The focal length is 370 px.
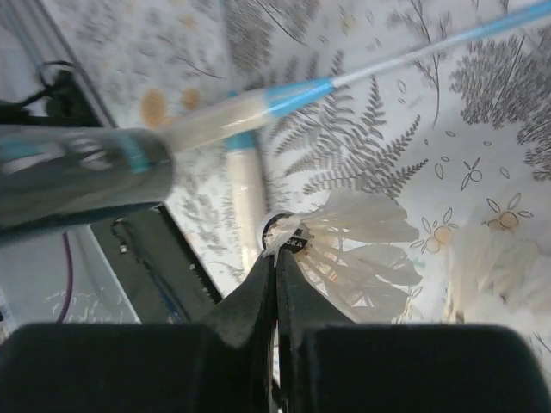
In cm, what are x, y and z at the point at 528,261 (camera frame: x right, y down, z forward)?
(14.6, 3.1, 21.0)

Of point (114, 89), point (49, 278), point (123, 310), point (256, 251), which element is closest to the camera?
point (256, 251)

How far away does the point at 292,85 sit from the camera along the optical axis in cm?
26.7

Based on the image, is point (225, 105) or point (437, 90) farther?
point (225, 105)

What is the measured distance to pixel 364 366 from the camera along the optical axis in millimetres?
31

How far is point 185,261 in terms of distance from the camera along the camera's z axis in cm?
37.7

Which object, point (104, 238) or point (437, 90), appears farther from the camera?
point (104, 238)

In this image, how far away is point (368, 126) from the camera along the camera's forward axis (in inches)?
10.03

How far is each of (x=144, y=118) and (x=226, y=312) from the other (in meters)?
0.35

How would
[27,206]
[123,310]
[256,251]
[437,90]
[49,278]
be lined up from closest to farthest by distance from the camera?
[27,206], [437,90], [256,251], [123,310], [49,278]

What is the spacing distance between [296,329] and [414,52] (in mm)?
218

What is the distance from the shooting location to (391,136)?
0.810 feet

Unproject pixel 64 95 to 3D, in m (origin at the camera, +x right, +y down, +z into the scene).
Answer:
(-0.256, -0.135, 0.452)

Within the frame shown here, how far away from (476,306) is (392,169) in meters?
0.10

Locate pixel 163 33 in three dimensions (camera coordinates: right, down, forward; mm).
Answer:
(-107, -166, 357)

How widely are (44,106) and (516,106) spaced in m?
0.52

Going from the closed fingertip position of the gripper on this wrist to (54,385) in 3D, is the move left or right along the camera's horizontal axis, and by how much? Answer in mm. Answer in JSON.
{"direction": "left", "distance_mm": 19}

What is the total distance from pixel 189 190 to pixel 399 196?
0.20 m

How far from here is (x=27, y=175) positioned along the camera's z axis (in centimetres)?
19.0

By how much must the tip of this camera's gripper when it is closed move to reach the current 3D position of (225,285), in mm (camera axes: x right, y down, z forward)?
(-48, 54, 201)

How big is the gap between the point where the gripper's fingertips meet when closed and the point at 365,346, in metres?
0.12

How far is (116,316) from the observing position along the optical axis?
0.46 metres

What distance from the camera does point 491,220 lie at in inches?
8.62

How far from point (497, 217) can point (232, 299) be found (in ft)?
0.62

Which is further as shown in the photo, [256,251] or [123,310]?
[123,310]

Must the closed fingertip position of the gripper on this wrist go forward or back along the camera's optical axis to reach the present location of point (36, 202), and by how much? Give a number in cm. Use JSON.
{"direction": "forward", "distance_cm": 4.5}

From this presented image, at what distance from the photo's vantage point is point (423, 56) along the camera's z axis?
23.0cm
